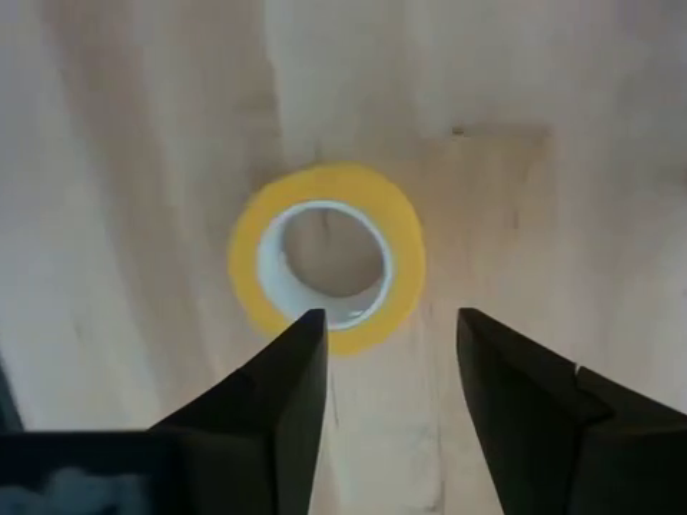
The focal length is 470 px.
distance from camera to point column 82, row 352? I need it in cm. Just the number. 19.5
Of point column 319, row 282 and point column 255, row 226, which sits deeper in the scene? point column 319, row 282
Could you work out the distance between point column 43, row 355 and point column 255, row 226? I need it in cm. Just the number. 12.4
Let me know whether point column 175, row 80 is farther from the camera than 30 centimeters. no
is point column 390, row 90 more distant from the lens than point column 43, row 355 no
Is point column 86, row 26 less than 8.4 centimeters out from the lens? no
